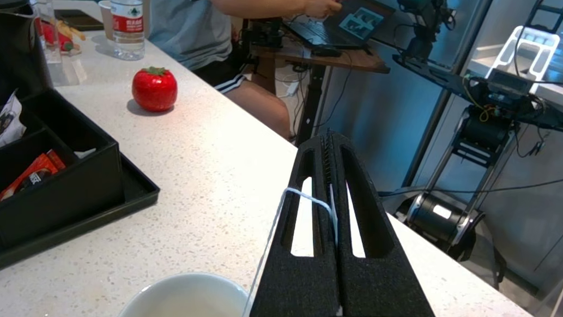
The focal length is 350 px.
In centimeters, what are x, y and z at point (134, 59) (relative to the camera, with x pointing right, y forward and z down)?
(-33.4, 81.3, -22.5)

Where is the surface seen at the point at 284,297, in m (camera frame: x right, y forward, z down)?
(0.001, 0.072, 0.028)

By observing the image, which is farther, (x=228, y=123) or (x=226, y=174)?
(x=228, y=123)

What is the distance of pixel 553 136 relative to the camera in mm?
1136

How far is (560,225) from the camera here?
1.20 metres

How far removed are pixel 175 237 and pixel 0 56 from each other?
28.8 centimetres

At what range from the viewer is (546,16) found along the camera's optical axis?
1055 millimetres

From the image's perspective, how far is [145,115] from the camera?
2.006 ft

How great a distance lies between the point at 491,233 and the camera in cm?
139.9

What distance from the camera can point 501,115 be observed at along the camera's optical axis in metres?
1.02

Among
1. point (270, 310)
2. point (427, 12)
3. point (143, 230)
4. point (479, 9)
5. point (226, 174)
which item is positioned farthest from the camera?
point (479, 9)

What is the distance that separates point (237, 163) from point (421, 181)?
1.29m

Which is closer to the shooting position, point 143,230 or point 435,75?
point 143,230

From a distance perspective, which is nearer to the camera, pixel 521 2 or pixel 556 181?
pixel 556 181

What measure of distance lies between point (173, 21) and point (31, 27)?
796 mm

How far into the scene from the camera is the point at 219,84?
122.4 centimetres

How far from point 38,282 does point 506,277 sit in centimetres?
157.9

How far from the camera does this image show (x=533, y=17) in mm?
1078

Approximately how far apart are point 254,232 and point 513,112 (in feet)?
3.05

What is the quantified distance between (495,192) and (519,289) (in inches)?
15.58

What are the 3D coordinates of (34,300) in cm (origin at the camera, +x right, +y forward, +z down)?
(-21.9, 32.0, 12.6)

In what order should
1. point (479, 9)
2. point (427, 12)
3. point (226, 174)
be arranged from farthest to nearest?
point (479, 9) → point (427, 12) → point (226, 174)

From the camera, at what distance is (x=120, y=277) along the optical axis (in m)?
0.35
